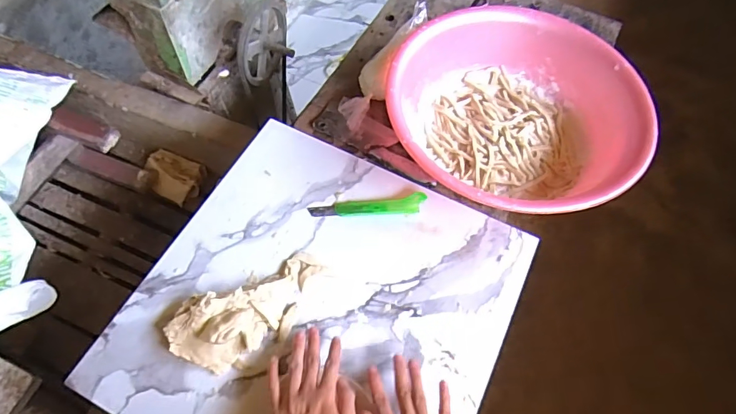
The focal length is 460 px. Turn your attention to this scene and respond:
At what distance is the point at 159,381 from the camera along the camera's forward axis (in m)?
0.599

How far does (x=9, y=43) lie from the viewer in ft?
3.873

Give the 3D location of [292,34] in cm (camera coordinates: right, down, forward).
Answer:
(-35.8, -82.2, 216.5)

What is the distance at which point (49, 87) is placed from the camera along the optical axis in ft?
3.343

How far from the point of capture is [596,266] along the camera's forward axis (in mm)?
1661

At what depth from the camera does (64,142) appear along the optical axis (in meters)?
1.071

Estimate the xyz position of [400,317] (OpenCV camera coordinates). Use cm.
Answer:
(4.7, 15.7, 64.9)

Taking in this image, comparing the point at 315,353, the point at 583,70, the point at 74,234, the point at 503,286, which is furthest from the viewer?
the point at 74,234

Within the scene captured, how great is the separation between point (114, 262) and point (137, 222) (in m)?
0.110

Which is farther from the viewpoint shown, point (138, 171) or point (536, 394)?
point (536, 394)

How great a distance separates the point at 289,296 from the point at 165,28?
62.7 centimetres

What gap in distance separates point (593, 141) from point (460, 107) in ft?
0.776

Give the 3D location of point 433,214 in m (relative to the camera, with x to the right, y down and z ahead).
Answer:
(0.104, 0.012, 0.717)

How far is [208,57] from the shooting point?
1.067m

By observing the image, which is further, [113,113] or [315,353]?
[113,113]

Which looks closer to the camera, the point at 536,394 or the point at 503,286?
the point at 503,286

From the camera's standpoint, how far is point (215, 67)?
109.7 centimetres

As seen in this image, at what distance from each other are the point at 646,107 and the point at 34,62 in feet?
4.393

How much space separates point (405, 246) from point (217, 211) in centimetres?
29.9

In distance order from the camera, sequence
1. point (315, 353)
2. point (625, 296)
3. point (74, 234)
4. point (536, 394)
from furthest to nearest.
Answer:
point (625, 296), point (536, 394), point (74, 234), point (315, 353)

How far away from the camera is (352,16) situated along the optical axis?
7.138ft

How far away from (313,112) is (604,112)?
510 mm

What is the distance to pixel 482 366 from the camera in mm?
620
